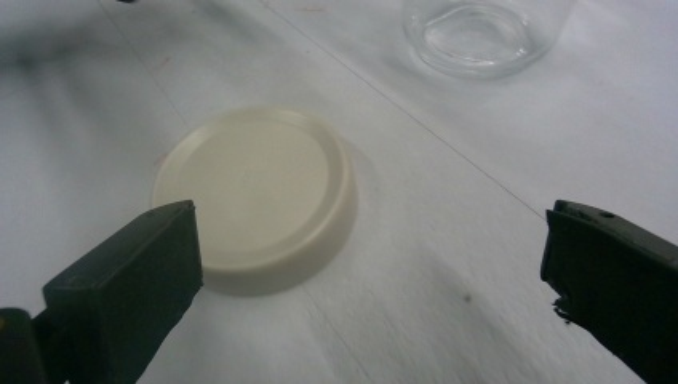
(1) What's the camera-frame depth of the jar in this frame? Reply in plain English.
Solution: The distance between the lens and the jar is 20.8 cm.
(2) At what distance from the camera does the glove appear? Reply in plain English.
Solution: I don't see any glove in this image.
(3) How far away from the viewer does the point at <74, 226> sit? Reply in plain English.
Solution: The camera sees the point at <74, 226> at a depth of 15.6 cm.
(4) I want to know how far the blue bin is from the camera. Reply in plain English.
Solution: I can't tell, because I don't see any blue bin.
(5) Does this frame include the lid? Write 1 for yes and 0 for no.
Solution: 1
